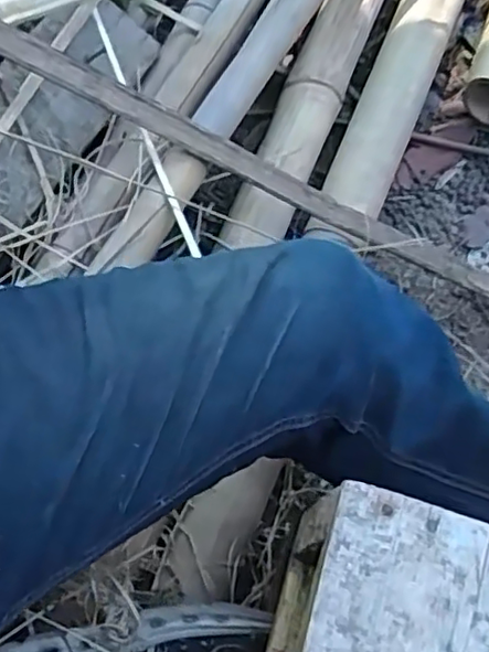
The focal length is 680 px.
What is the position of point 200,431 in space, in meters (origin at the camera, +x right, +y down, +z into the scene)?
(-0.029, 0.067, 0.423)

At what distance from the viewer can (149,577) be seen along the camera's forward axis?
0.603 m

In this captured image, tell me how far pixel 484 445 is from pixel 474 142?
0.490 m

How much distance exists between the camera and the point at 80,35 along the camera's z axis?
0.718 meters

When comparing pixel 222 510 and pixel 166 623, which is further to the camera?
pixel 222 510

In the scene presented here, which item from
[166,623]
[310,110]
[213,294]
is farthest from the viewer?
[310,110]

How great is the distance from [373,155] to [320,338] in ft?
1.444

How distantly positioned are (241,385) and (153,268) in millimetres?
102

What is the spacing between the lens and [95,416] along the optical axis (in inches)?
15.85

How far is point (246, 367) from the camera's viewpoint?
1.405 feet

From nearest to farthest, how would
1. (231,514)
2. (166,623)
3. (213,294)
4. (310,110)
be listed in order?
(213,294) < (166,623) < (231,514) < (310,110)

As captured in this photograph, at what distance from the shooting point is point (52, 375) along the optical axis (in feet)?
1.324

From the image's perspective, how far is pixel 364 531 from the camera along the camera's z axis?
1.228 ft

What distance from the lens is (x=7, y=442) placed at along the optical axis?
1.254 feet

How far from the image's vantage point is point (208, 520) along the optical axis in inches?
24.49

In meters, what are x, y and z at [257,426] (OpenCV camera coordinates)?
(0.007, 0.067, 0.448)

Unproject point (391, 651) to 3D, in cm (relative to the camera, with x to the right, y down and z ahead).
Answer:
(7.3, 16.6, 34.8)

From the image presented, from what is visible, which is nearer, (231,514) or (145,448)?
(145,448)

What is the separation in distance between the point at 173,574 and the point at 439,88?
2.326ft

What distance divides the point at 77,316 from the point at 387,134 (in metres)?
0.536

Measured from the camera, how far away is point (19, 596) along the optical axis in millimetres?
386

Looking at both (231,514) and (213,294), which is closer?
(213,294)

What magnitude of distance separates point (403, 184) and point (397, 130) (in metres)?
0.072
